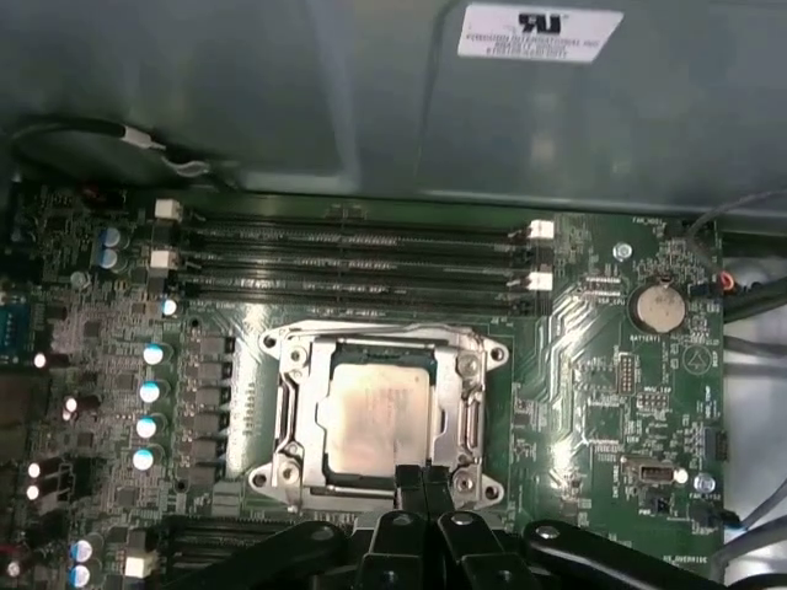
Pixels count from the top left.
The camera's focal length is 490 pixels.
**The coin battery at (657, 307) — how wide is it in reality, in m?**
0.022 m

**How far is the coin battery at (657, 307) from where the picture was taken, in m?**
0.199 m

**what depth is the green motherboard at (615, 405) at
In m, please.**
0.201 m

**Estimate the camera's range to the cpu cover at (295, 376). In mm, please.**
198 mm

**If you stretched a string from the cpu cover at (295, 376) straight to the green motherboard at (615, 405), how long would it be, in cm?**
13.2 cm

